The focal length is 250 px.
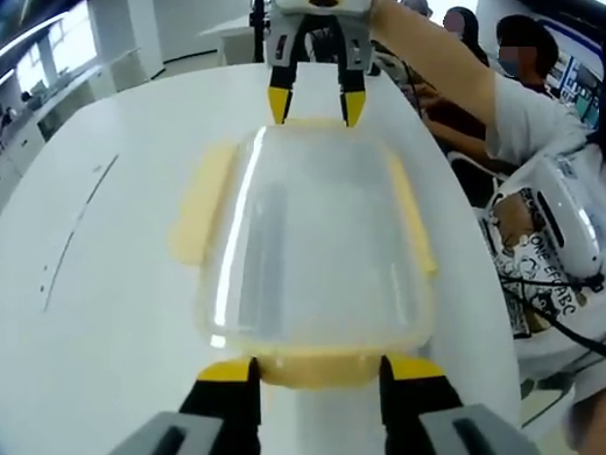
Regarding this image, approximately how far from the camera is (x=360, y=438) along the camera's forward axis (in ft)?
0.44

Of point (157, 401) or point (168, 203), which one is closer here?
point (157, 401)

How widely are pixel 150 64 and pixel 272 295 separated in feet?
15.05

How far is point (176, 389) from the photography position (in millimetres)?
153

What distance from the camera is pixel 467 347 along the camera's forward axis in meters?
0.17

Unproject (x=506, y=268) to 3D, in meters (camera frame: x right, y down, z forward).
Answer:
(0.277, 0.051, 0.248)

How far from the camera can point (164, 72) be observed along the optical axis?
124.22 inches

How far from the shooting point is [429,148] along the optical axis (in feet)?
1.16

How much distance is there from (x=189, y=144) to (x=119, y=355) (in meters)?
0.31

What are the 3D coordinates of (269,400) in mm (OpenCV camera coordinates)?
(-28, 132, 154)

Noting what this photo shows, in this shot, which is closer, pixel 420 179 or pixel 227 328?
pixel 227 328

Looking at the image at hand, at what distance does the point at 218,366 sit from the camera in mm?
88

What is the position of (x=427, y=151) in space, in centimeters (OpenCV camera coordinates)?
(19.8, -12.7, 34.8)

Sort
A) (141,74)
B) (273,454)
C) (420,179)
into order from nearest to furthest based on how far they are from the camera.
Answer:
(273,454) → (420,179) → (141,74)

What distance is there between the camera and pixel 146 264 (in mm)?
223

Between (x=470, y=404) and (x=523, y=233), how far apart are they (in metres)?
0.24

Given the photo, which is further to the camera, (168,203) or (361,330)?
(168,203)

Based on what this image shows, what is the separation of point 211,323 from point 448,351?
0.682 ft

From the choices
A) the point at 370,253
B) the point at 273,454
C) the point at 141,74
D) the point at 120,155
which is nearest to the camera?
the point at 273,454

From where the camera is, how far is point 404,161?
326 mm

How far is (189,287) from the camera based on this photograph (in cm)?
21.0

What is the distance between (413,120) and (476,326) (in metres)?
0.38

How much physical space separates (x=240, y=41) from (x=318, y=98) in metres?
1.93
